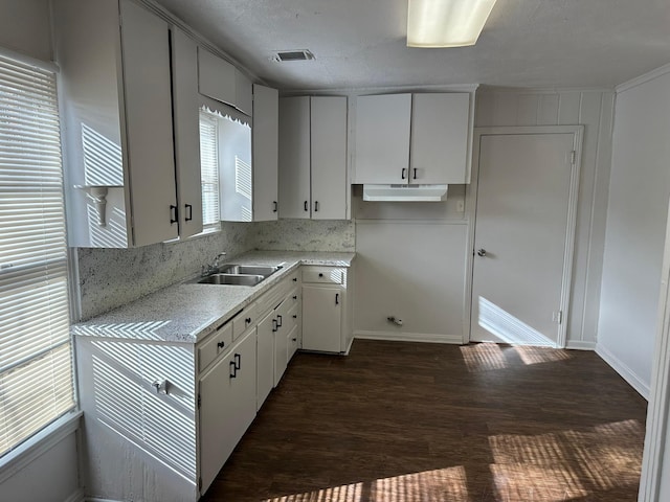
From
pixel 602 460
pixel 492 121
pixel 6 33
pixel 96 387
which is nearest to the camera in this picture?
pixel 6 33

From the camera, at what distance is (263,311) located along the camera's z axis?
2785 mm

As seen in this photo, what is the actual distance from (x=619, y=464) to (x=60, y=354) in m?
2.99

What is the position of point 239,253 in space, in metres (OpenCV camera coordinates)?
(-0.92, 0.03, 4.01)

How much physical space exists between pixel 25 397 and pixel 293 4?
2150 mm

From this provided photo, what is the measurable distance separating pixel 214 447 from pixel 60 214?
1.33m

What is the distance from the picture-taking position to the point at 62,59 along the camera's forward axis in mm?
1801

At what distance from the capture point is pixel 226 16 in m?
2.23

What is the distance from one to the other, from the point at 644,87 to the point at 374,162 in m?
2.21

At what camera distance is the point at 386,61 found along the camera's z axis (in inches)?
117

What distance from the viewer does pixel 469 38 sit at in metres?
2.45

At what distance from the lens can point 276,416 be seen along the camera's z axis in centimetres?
284

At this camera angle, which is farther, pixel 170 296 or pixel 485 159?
pixel 485 159

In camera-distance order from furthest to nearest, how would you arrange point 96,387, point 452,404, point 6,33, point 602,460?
1. point 452,404
2. point 602,460
3. point 96,387
4. point 6,33

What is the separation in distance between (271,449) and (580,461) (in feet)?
5.86

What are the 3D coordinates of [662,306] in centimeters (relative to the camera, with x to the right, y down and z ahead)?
(108, 18, 138)

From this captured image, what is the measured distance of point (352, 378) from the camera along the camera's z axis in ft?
11.3

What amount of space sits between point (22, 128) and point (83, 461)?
1564 millimetres

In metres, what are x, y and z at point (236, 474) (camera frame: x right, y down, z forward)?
(-0.54, 1.21, 2.27)

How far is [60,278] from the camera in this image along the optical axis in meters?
1.89

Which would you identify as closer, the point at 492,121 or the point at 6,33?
the point at 6,33

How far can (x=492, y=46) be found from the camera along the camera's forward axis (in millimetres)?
2648

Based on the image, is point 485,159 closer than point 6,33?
No
